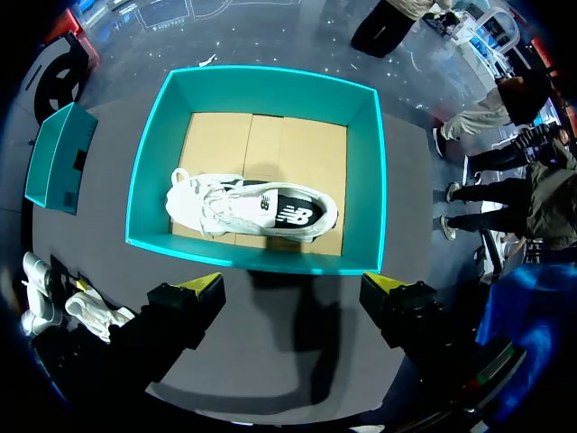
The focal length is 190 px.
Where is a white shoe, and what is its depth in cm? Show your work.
Pixel: (256, 207)
Edge pixels: (249, 234), (254, 183)
Size in pixels = √((254 − 249)² + (234 − 183)²) = 51 px
Actual size ≈ 7.3 cm
Distance = focal length × actual size / size in pixels = 190 × 7.3 / 51 = 27.2 cm
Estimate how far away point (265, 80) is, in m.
0.274
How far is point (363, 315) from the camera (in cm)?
36.8
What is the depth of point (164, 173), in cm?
29.6
